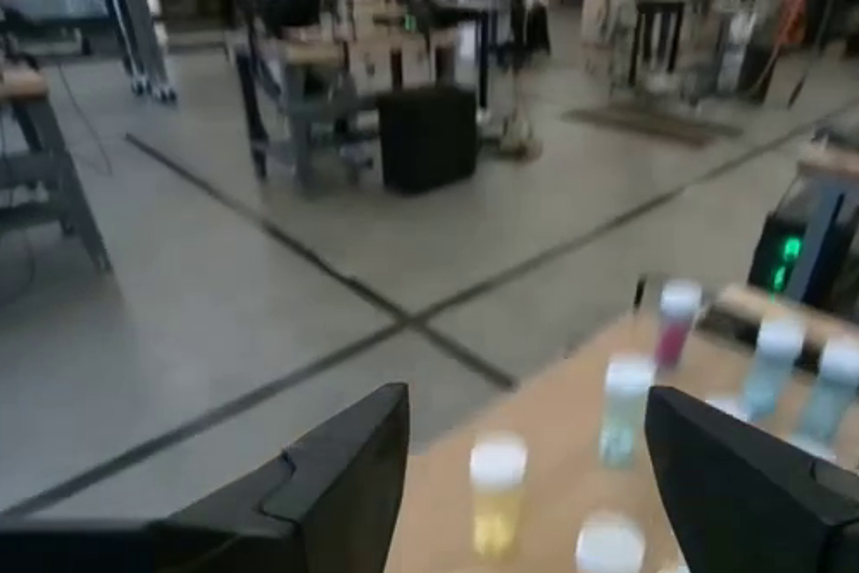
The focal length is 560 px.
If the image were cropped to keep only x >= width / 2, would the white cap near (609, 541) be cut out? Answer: no
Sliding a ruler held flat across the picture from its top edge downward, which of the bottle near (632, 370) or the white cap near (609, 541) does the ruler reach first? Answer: the bottle
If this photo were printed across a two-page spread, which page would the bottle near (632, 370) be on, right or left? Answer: right
